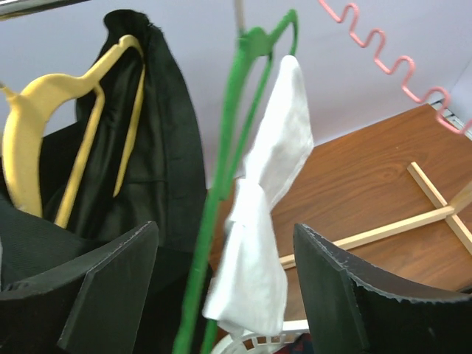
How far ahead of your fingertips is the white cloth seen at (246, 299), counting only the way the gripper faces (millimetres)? 5mm
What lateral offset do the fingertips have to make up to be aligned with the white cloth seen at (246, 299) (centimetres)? Right: 1.3cm
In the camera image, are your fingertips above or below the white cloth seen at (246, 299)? Above
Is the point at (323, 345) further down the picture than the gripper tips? Yes
